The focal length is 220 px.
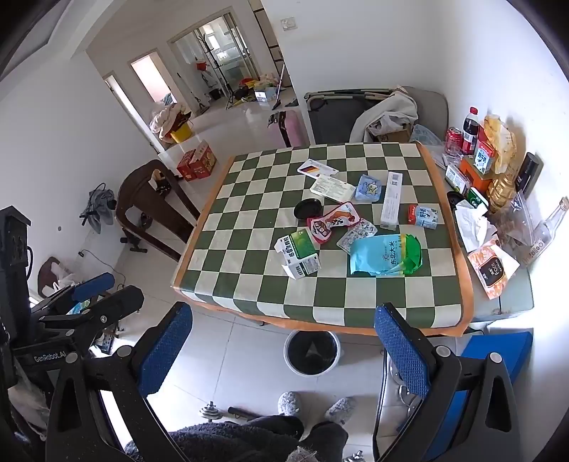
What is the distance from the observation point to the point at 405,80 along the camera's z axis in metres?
1.009

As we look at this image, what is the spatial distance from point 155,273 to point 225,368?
3.844 ft

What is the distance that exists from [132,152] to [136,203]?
5.801 feet

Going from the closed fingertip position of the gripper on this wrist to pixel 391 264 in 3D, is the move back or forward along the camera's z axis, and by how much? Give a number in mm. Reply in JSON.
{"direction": "forward", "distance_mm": 352}

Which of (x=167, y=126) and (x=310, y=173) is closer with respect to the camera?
(x=310, y=173)

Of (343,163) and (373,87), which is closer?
(343,163)

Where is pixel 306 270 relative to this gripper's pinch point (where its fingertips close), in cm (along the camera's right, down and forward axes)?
(5.8, 4.0, 43.2)

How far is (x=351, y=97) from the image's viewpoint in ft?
3.811

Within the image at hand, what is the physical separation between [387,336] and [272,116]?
2.182m

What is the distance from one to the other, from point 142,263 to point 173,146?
2.600 m

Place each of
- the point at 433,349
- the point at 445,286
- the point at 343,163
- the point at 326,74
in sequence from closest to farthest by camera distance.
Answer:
1. the point at 433,349
2. the point at 445,286
3. the point at 343,163
4. the point at 326,74

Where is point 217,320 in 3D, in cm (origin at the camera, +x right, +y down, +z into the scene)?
(-45.0, 53.4, 136.9)

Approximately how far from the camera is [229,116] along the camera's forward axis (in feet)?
11.187

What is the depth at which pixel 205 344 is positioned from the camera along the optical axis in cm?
128.7

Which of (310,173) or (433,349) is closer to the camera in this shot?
(433,349)

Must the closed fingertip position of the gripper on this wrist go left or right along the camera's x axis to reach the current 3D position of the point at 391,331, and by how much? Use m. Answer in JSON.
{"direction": "right", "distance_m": 0.055}

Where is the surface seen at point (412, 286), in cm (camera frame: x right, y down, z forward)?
(31.3, 11.2, 46.1)

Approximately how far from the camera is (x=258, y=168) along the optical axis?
892mm

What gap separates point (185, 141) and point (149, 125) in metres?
0.795

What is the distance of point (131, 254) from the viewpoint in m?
2.081

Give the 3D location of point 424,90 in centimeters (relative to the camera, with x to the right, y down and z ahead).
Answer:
(95.3, -102.6, 99.0)

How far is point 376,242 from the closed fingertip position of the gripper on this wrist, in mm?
445

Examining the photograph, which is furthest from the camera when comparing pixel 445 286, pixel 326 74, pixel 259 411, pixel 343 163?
pixel 326 74

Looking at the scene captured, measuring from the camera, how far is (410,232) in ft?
1.774

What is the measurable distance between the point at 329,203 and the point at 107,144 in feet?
8.238

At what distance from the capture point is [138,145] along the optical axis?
210.1 centimetres

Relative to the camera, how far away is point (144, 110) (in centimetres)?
283.7
